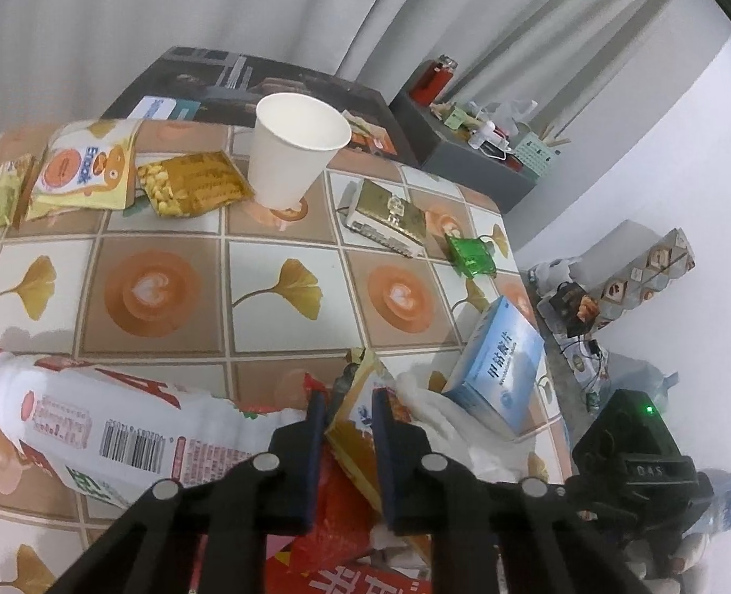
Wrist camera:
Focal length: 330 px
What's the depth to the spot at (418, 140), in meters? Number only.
0.875
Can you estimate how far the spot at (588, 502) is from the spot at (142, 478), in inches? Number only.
9.6
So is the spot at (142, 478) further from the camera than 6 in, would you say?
no
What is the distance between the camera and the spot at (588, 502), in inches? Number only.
5.6
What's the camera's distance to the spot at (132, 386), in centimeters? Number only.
10.6
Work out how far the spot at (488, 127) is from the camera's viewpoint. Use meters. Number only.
0.852
